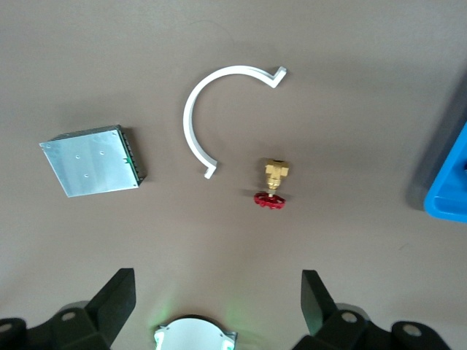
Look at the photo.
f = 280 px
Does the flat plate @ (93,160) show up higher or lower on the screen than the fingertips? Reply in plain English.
The flat plate @ (93,160) is higher in the picture.
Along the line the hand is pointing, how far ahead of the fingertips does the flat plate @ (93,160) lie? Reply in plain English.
10.8 inches or so.
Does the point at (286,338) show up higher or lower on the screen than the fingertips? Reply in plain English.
The point at (286,338) is lower in the 2D image.
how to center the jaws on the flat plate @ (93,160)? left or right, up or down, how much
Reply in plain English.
8.3 inches left and 2.6 inches up in the gripper's own frame.
